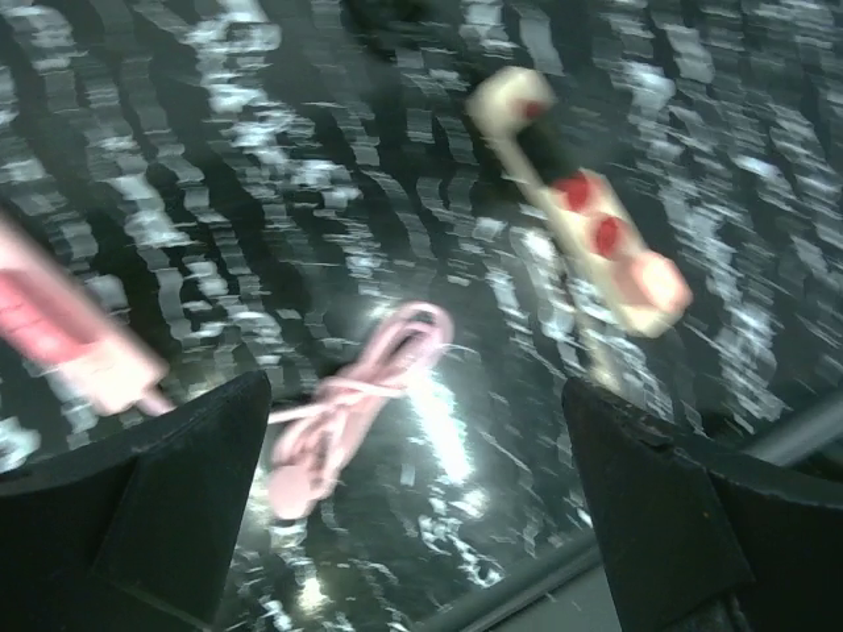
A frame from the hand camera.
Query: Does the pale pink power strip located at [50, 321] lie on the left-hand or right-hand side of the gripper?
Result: left
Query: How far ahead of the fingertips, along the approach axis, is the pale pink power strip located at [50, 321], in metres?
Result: approx. 0.13 m
